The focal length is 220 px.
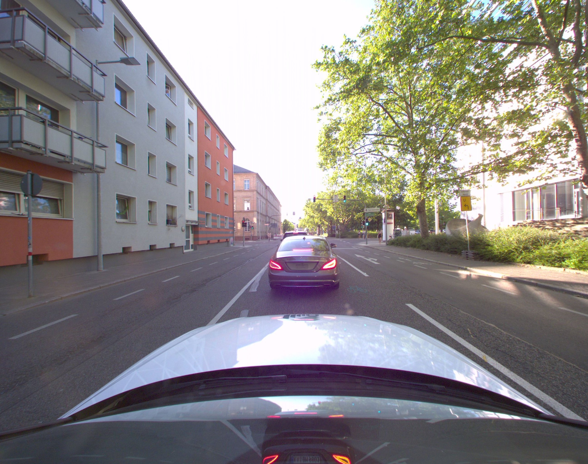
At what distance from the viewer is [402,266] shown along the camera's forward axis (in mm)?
9714

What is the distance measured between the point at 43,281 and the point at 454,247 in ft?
59.4

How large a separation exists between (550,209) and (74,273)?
37096 millimetres

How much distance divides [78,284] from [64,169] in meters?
4.27

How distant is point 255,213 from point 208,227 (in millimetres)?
23987

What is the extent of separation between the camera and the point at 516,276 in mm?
7018

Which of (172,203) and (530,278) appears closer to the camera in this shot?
(530,278)

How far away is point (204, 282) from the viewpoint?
719cm

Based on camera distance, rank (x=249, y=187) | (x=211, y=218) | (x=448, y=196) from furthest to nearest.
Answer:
(x=249, y=187) → (x=211, y=218) → (x=448, y=196)

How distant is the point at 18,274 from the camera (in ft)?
22.1

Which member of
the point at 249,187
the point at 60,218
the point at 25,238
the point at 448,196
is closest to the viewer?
the point at 25,238

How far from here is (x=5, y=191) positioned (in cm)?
660

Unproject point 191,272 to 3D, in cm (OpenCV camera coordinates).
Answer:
(-449, 173, 930)

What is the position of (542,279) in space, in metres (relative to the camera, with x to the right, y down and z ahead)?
(7.33, 1.43, 6.58)

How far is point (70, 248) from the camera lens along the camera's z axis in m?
8.13

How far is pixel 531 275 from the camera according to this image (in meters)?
7.11

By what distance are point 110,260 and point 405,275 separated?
1252cm

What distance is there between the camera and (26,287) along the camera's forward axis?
259 inches

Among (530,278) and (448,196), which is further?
(448,196)

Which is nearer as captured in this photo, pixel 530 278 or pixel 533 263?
pixel 530 278

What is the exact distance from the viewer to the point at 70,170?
8.05 m

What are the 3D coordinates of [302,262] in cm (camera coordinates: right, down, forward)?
(10, 73, 513)

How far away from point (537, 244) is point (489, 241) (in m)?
1.75
